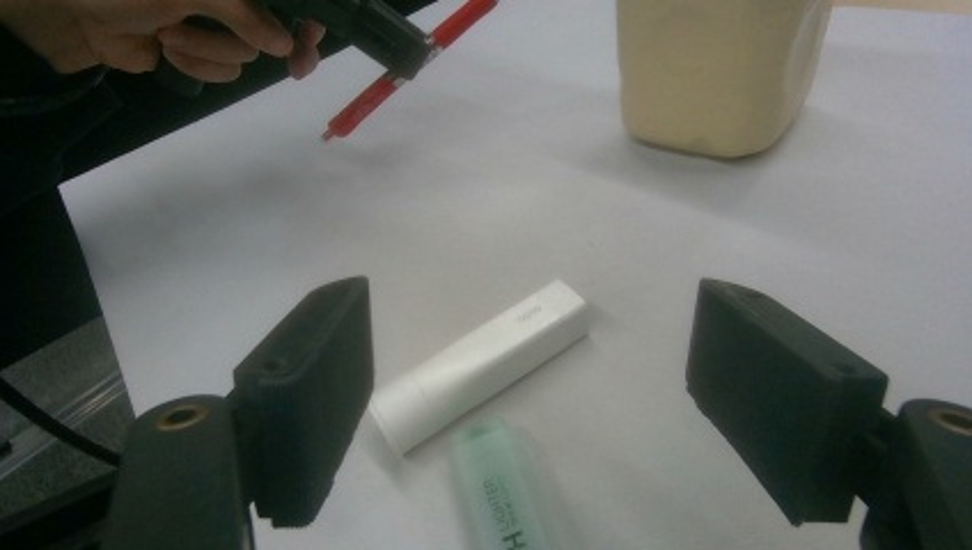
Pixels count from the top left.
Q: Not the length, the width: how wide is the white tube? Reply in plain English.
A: I'd say 24 millimetres.
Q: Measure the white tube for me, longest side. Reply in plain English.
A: Somewhere around 87 millimetres.
